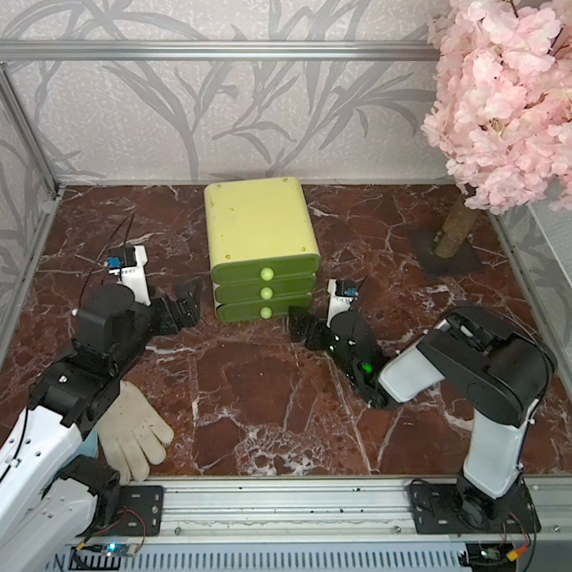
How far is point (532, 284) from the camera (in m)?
1.09
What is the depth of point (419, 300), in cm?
100.7
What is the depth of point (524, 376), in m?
0.50
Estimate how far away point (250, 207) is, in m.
0.89
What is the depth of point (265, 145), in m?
1.19
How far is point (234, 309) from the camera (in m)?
0.94
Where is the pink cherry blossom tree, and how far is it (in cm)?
(546, 93), 68.0 cm
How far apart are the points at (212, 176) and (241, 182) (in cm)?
35.2
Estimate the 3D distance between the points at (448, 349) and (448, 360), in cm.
1.7
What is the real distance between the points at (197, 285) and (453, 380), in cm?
38.4
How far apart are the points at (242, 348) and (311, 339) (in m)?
0.16
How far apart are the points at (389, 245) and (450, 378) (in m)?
0.59
